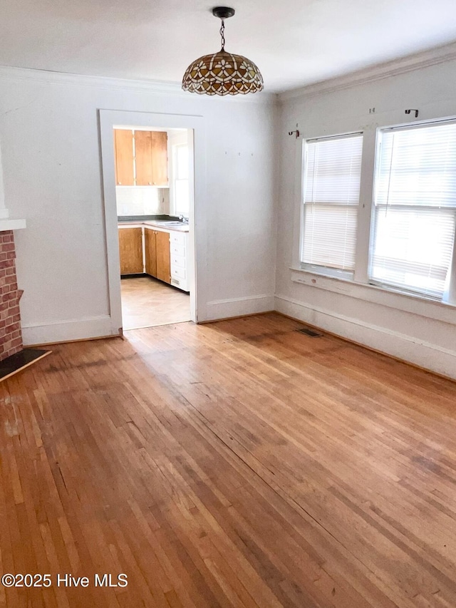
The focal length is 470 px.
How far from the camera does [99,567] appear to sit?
197cm

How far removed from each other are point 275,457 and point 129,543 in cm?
101

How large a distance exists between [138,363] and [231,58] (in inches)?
105

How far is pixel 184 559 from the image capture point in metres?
2.01

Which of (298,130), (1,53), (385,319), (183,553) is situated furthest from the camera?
(298,130)

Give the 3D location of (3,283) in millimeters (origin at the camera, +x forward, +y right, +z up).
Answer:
(4258, -2042, 188)

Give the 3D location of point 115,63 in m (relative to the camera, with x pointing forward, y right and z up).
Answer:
(4.00, -0.97, 2.06)

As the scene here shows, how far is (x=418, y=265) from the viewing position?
4078 mm

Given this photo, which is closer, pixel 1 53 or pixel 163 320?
pixel 1 53

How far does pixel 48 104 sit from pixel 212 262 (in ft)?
7.62

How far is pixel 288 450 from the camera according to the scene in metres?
2.86

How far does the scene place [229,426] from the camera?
10.3 feet

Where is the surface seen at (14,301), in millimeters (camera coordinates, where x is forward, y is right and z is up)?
(4422, -2020, 27)

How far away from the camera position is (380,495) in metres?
2.44

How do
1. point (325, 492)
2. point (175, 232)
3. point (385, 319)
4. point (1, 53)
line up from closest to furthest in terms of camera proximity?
point (325, 492)
point (1, 53)
point (385, 319)
point (175, 232)

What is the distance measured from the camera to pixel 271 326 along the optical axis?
17.9 ft

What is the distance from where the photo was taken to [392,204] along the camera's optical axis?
4242 millimetres

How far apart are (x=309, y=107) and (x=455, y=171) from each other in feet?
6.59

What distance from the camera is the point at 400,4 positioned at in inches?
108

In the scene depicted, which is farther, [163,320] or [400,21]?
[163,320]

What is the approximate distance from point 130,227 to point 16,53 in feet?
14.1

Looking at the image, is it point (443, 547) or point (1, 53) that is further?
point (1, 53)

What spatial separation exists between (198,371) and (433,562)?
2.45m
